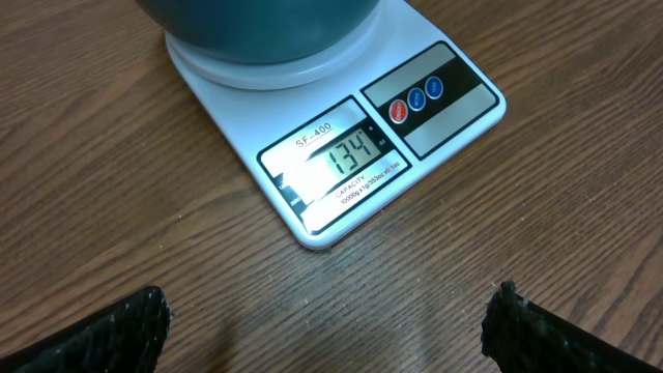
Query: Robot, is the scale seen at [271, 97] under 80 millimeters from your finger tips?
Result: no
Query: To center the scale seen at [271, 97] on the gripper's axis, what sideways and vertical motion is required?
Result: left 36 millimeters, up 32 millimeters
